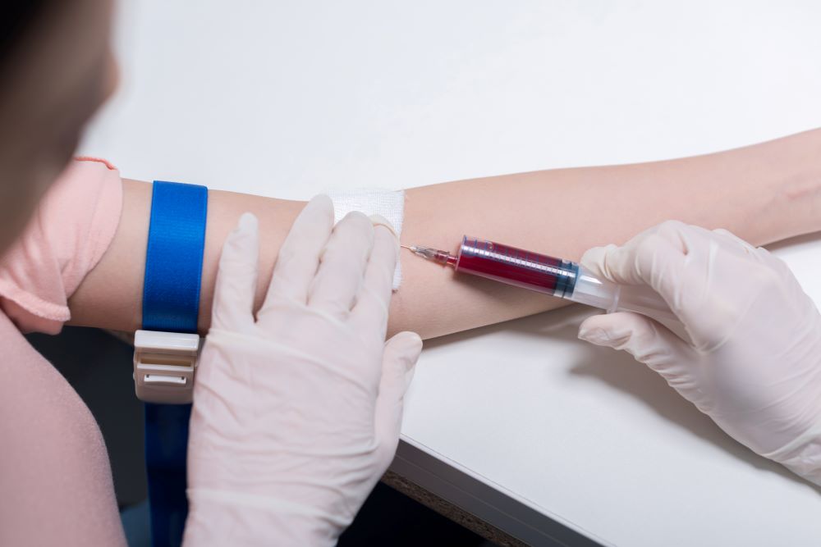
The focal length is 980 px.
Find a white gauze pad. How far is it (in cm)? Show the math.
Position in the image: (373, 207)
Endpoints: (343, 190), (401, 270)
Size in pixels = √((401 − 343)² + (270 − 190)²) = 99 px
True size ≈ 4.8 cm
Depth = focal length × true size / size in pixels = 980 × 4.8 / 99 = 47.5 cm
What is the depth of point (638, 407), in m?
0.463
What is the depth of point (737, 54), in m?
0.569
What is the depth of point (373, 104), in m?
0.541
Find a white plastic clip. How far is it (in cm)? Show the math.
Position in the image: (165, 366)
Endpoints: (165, 332), (165, 403)
Size in pixels = 403 − 332 = 71 px
True size ≈ 3.2 cm
Depth = focal length × true size / size in pixels = 980 × 3.2 / 71 = 44.2 cm
